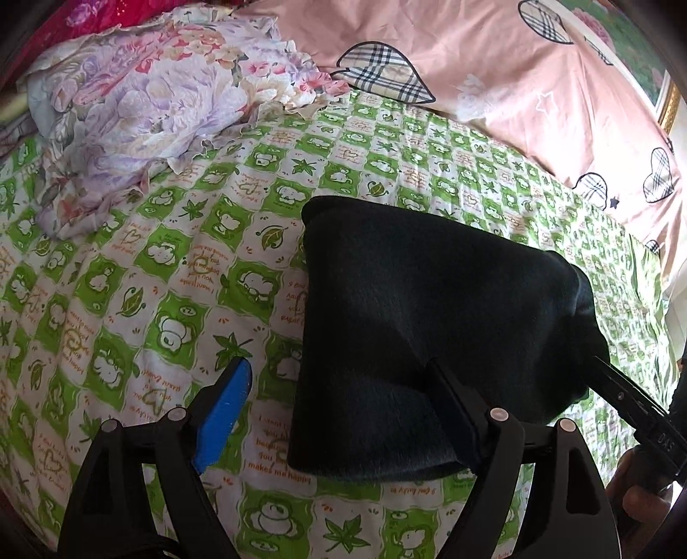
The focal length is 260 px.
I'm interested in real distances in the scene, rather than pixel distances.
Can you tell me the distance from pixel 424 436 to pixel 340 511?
0.227 feet

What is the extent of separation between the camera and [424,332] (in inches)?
4.94

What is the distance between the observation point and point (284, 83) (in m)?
0.297

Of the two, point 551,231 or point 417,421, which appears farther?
point 551,231

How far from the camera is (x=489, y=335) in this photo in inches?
5.14

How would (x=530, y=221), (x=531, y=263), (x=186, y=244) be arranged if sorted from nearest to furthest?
(x=531, y=263)
(x=186, y=244)
(x=530, y=221)

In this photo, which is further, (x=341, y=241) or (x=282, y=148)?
(x=282, y=148)

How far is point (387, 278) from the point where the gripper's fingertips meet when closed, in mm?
47

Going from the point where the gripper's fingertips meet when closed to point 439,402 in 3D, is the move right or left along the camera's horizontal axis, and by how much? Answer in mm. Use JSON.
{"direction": "right", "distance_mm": 41}

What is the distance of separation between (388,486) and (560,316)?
0.171 meters

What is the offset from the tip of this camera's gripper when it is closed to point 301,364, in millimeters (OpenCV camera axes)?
(-16, 0, -13)

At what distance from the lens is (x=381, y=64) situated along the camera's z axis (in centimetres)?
32.8

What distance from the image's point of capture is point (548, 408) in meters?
0.120

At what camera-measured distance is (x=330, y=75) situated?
36.2 centimetres

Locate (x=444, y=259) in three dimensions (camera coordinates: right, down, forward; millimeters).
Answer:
(61, -16, 141)

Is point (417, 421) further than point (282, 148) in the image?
No

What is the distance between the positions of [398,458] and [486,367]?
69mm

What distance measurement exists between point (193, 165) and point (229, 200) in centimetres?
8.1

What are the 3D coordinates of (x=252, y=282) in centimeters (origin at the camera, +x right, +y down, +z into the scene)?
(-6.0, -0.4, 17.9)

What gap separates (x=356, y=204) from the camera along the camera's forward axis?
15.0 cm

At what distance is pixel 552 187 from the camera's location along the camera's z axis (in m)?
0.369

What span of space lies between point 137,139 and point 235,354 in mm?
232

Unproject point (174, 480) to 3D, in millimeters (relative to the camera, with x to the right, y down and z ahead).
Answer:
(-40, 47, 42)

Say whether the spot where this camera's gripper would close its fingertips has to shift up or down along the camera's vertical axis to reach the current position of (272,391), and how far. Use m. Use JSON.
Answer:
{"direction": "down", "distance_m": 0.025}

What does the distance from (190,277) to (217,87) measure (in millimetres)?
243

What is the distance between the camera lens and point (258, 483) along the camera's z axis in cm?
10.9

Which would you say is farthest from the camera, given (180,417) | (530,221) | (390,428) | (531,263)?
(530,221)
